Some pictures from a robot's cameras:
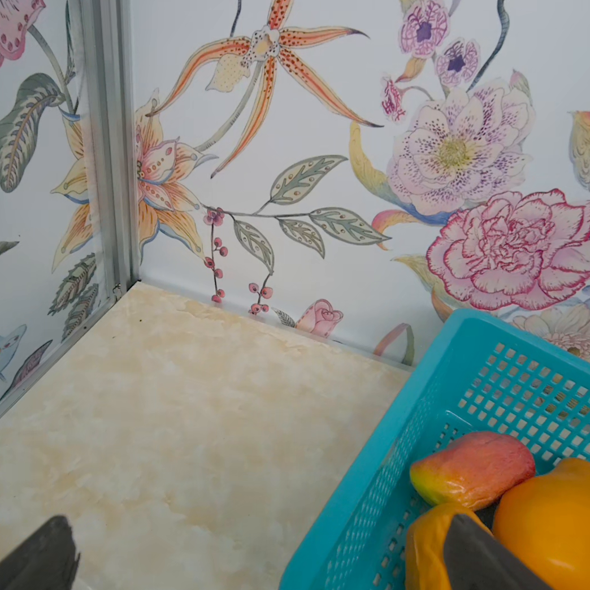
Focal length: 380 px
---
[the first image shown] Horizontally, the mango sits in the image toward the right.
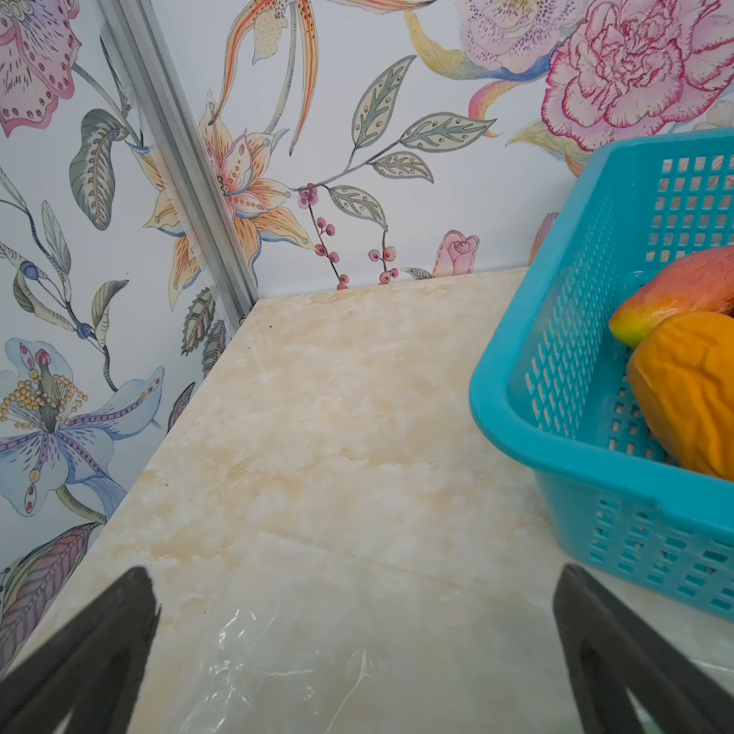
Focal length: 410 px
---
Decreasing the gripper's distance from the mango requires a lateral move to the right.
